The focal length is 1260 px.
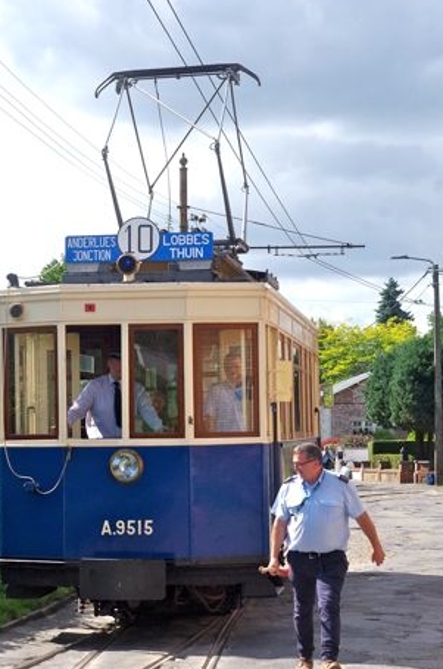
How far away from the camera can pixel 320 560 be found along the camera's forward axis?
8318 millimetres

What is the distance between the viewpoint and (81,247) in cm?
1114

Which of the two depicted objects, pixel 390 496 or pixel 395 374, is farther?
pixel 395 374

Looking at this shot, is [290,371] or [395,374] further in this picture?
[395,374]

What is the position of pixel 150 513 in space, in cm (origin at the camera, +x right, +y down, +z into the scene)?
(-57, 145, 1008)

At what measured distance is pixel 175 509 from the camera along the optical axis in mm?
10065

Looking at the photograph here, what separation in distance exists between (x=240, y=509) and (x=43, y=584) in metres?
1.74

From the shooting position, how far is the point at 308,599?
842 cm

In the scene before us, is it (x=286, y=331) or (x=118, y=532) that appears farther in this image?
(x=286, y=331)

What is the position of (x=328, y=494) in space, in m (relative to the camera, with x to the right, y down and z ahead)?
(0.72, 1.07, 8.38)

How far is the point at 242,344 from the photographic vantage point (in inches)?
410

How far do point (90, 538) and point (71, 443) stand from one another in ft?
2.62

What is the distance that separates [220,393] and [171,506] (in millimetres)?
1032

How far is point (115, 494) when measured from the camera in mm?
10128

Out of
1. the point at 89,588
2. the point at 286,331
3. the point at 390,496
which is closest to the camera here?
the point at 89,588

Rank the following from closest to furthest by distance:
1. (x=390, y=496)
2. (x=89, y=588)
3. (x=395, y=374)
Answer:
(x=89, y=588) < (x=390, y=496) < (x=395, y=374)

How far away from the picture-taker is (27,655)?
386 inches

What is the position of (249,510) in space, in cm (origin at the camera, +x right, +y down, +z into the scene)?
(23, 144, 1019)

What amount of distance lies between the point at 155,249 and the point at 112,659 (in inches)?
139

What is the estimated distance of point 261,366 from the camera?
1047cm

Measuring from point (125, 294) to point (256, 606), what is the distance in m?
3.90

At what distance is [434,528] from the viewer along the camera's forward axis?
78.0 ft

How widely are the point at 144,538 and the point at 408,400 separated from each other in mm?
48641
